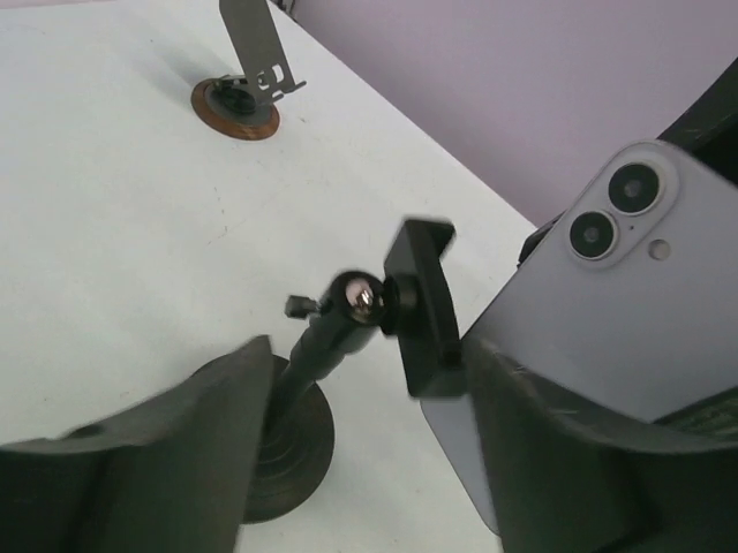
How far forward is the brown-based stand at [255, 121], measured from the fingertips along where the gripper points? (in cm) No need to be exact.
35 cm
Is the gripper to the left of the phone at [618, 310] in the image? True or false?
True
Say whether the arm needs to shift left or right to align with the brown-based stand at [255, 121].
Left
